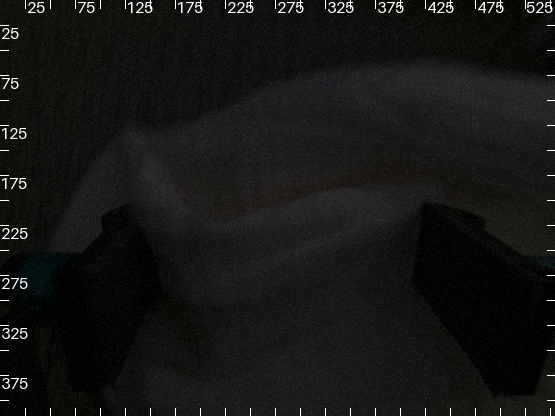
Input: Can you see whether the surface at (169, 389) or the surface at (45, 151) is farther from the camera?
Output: That would be the surface at (45, 151).
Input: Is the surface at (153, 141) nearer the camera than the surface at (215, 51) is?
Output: yes
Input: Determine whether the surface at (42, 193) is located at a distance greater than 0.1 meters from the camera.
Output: yes
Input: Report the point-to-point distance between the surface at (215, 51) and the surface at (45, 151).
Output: Straight line: 0.08 meters.
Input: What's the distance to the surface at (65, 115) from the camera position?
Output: Roughly 0.14 meters.
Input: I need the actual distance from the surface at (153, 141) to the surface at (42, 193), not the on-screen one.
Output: My estimate is 0.05 meters.
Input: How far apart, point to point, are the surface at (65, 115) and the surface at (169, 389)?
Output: roughly 0.11 meters
